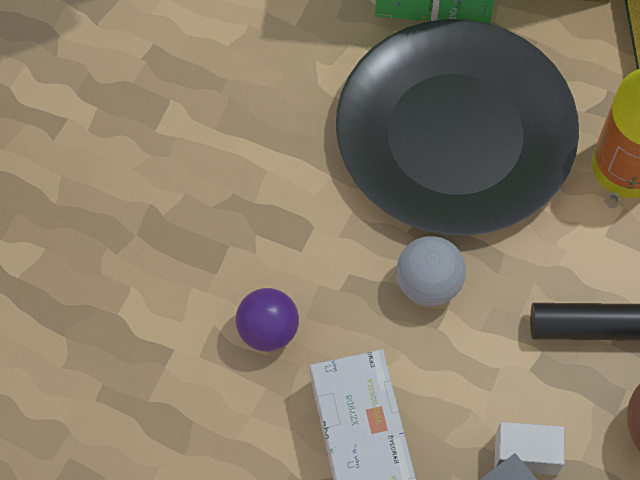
Prompt: Estimate the distance that separates the plate at (457, 127) and the ball at (431, 271).
1) 6.7 centimetres
2) 1.6 centimetres
3) 13.7 centimetres
4) 3.3 centimetres
Response: 3)

Prompt: Compute the depth of the ball at (431, 271) in camera coordinates.
1) 186.3 centimetres
2) 60.9 centimetres
3) 88.4 centimetres
4) 128.3 centimetres
Response: 3)

Prompt: In three-dimensional space, how far apart are pixel (583, 351) and the block at (531, 446)?
1) 4.2 centimetres
2) 9.1 centimetres
3) 0.9 centimetres
4) 2.0 centimetres
Response: 2)

Prompt: Report the point-to-point distance between pixel (493, 45) and pixel (532, 114).
1) 11.7 centimetres
2) 6.0 centimetres
Response: 2)

Prompt: Can you tell how far the plate at (457, 127) is from the camera?
1) 97.1 centimetres
2) 164.2 centimetres
Response: 1)

Prompt: Pixel (395, 214) from pixel (191, 92), distance?
1) 35.8 centimetres
2) 18.4 centimetres
3) 69.5 centimetres
4) 135.0 centimetres
Response: 2)

Prompt: Tell me how far into the scene the block at (531, 446) sits, measured from the camera.
1) 20.5 centimetres
2) 173.7 centimetres
3) 85.3 centimetres
4) 41.8 centimetres
Response: 3)

Prompt: How far away from the viewer does pixel (191, 92) sit?
1) 99.1 centimetres
2) 51.0 centimetres
Response: 1)

